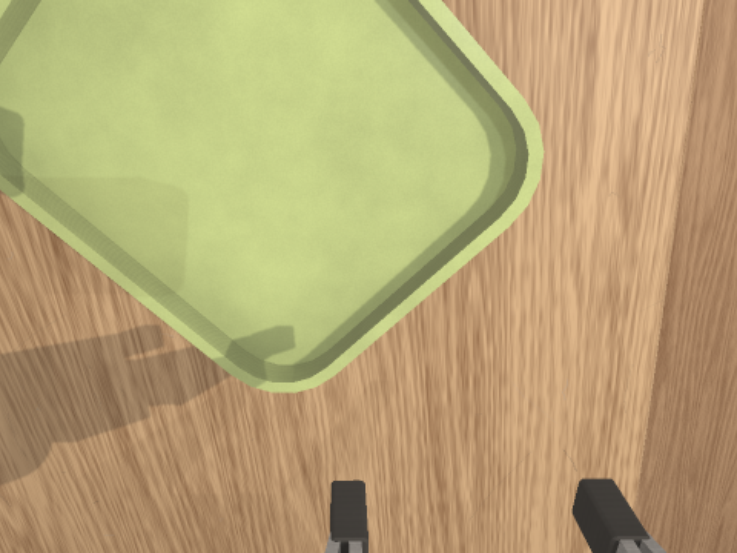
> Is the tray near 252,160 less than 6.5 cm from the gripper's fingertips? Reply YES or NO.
NO
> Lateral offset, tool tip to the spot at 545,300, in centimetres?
I'd say 6.7 cm right.
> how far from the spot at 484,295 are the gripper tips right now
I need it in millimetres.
approx 131 mm
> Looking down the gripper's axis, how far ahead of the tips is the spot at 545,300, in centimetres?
About 12.4 cm along the axis.
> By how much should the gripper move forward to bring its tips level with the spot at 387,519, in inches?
Approximately 4.7 in.
